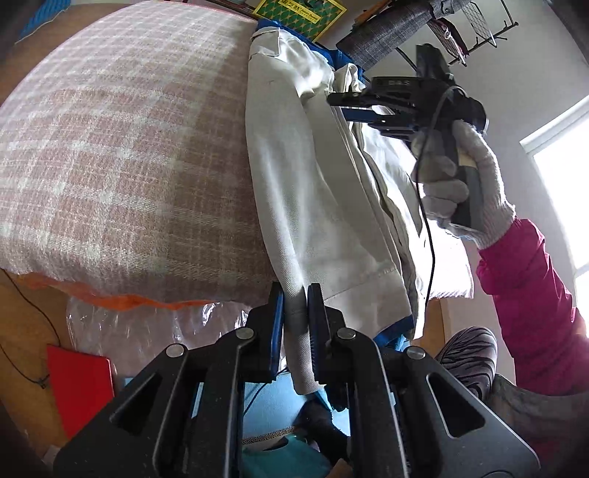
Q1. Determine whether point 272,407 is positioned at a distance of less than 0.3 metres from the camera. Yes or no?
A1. No.

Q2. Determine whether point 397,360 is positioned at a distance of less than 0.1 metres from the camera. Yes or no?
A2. Yes.

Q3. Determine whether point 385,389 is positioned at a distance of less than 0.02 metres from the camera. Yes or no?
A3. No.

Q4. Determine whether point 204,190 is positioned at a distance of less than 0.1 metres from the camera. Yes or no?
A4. No.

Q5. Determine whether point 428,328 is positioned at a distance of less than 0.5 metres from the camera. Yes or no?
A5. No.

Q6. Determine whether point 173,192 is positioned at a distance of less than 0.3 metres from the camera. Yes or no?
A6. Yes.

